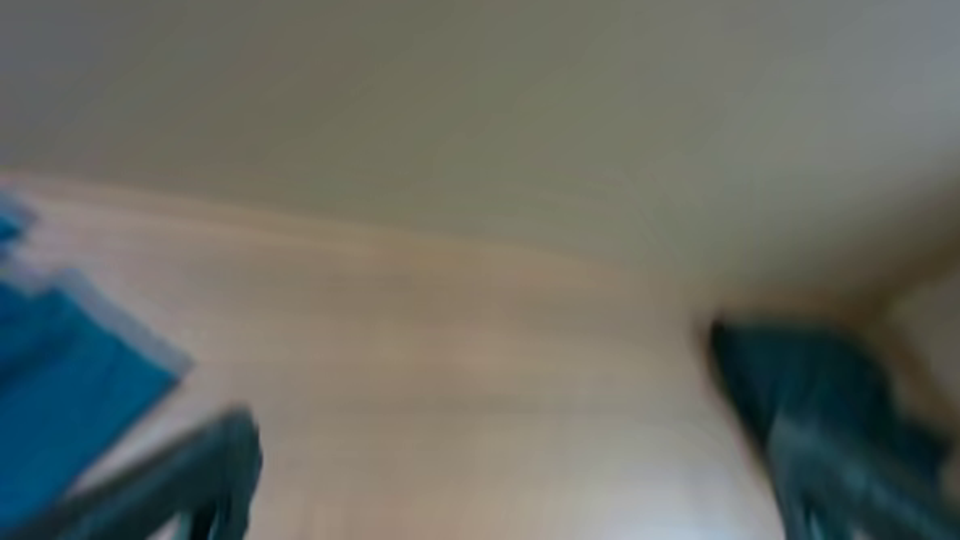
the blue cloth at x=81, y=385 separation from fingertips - 44.0 cm
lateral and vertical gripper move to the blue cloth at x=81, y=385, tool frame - 32.5 cm to the left, 18.8 cm down
